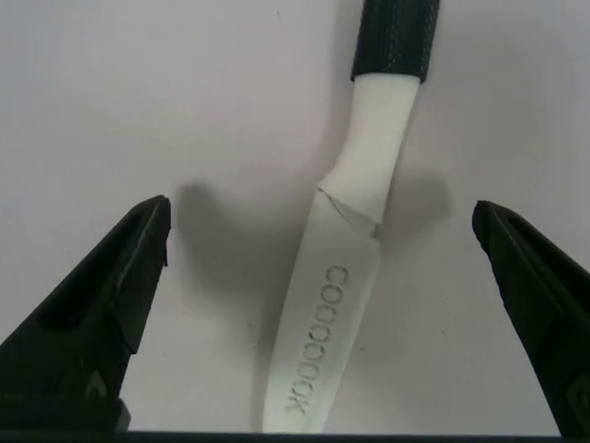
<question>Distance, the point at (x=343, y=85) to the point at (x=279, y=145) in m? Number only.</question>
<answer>0.034</answer>
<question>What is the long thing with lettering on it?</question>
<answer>A knife-like kitchen utensil</answer>
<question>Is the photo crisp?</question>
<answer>No, slightly soft</answer>
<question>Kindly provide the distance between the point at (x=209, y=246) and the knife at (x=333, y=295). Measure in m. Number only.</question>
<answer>0.054</answer>
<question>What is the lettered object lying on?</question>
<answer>A plain, pale surface</answer>
